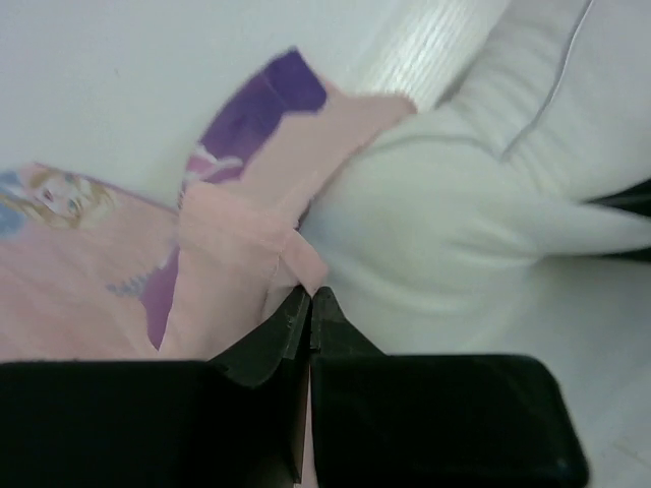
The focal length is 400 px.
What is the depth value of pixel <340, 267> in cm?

16.9 cm

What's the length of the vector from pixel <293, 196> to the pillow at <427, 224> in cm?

5.4 cm

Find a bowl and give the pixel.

I can't spot any bowl.

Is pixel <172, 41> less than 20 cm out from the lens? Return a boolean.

false

